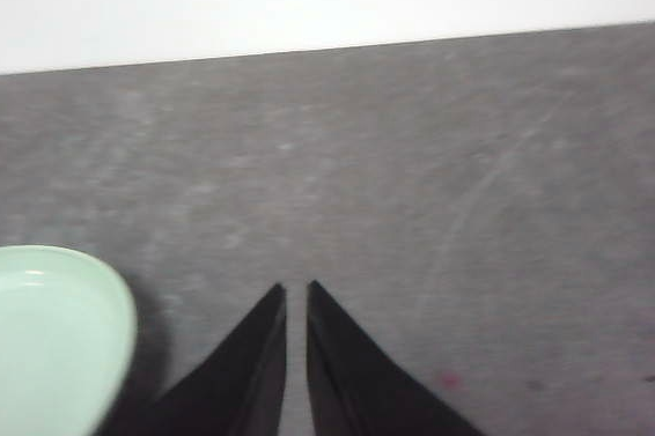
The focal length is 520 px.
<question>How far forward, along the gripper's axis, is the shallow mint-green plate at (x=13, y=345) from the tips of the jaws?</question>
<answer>Approx. 13.6 centimeters</answer>
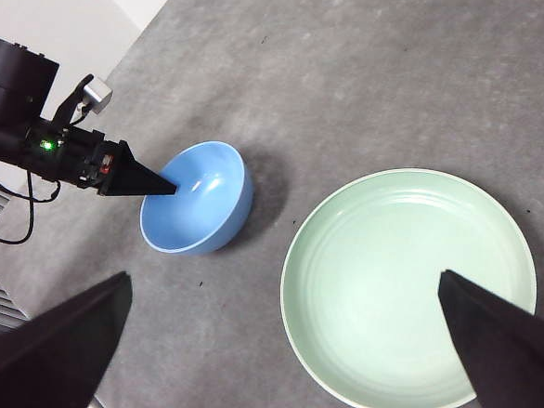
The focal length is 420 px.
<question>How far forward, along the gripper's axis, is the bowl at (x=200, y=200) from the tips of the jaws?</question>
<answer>Approx. 35.5 centimeters</answer>
